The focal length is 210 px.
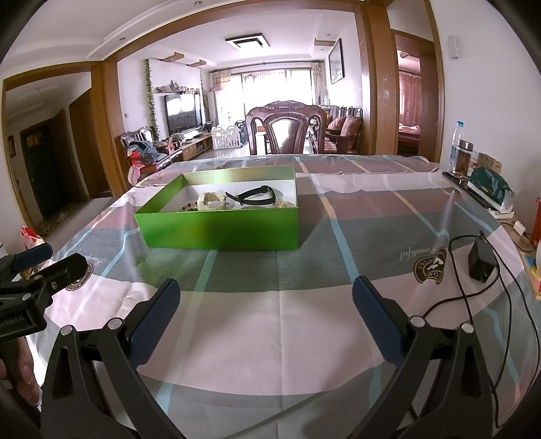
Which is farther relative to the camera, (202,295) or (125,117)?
(125,117)

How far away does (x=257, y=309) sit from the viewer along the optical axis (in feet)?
0.749

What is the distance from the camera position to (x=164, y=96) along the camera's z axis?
3.416 metres

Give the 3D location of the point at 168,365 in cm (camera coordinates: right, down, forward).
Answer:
(-10.4, 15.3, 16.1)

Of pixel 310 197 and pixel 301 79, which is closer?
pixel 310 197

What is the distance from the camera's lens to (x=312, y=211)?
1.346 feet

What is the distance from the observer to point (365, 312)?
0.293 feet

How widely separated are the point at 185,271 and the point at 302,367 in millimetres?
211

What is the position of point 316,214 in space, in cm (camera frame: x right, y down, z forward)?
(9.6, -1.1, 40.0)

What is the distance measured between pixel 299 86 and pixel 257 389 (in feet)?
20.077

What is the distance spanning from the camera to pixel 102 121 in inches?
84.45

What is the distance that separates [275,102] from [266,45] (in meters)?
3.964

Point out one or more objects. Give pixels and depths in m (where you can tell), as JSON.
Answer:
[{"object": "shiny green box", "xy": [220, 230], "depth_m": 0.303}, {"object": "black adapter", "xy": [482, 263]}, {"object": "cream bracelet", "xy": [211, 200]}, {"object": "black watch", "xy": [254, 197], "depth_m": 0.459}, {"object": "dark green case", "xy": [490, 191]}]

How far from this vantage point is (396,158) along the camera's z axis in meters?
0.704

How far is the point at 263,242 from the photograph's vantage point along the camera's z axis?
1.014ft

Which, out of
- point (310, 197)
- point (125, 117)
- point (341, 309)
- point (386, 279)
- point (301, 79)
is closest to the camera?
point (341, 309)

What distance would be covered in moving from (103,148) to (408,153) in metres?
5.058

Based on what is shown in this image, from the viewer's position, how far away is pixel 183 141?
3.915 metres
